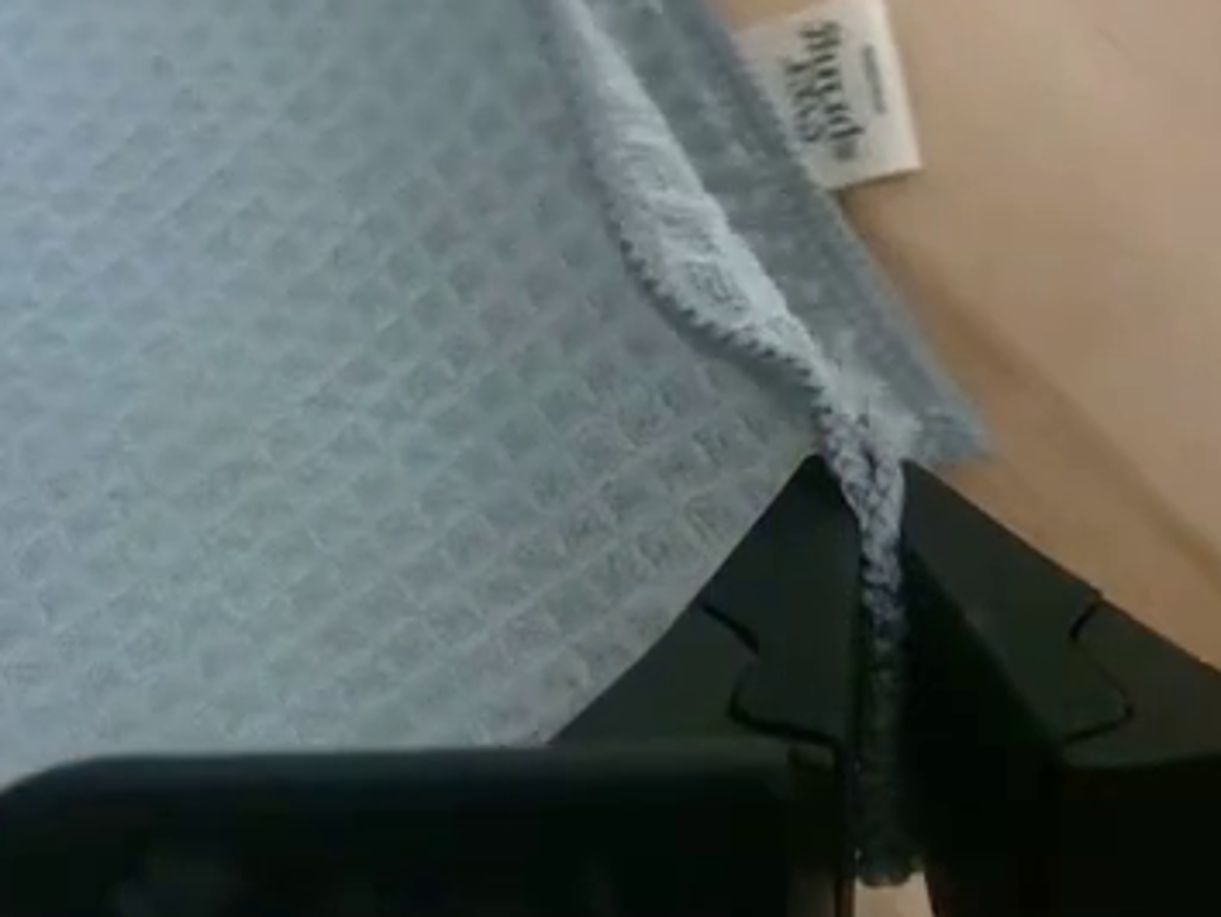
Q: From the camera, how far is the white label @ x=839, y=87? Use centimetres.
A: 15.2cm.
Q: Grasp planning: width of the white label @ x=839, y=87? Use centimetres.
A: 1.8cm.
Q: What's the real length of the white label @ x=839, y=87, longest dimension? Use centimetres.
A: 2.5cm.
